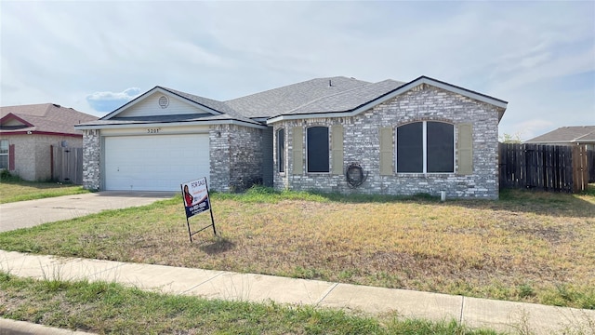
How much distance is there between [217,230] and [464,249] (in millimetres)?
4955

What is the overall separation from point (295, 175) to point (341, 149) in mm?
2095

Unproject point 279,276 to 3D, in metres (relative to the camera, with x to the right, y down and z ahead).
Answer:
(-0.25, 1.54, 5.39)

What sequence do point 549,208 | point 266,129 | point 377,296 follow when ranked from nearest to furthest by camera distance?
point 377,296, point 549,208, point 266,129

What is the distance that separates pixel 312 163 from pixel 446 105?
5.14 m

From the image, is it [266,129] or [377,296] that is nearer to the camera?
[377,296]

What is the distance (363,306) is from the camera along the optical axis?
431 cm

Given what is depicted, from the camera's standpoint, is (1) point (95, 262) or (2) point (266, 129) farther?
(2) point (266, 129)

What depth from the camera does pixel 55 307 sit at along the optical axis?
4465mm

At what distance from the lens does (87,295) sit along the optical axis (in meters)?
4.73

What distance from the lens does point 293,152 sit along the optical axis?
14.9 metres

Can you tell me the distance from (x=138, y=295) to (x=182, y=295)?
0.55 metres

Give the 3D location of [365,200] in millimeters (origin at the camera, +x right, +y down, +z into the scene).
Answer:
(2282, 1102, 12812)

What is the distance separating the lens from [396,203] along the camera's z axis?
12.0 m

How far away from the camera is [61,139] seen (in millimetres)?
22156

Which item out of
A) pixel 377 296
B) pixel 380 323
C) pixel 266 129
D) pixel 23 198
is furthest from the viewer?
pixel 266 129

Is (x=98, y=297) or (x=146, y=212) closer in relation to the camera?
(x=98, y=297)

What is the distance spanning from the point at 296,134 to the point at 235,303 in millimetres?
10869

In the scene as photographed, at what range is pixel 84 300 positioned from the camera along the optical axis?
4.64 meters

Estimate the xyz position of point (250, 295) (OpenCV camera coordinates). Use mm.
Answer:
(-576, 1568, 4707)

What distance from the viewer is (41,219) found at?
401 inches

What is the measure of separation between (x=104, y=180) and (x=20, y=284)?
13378 mm

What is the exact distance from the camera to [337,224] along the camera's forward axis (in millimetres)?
8672
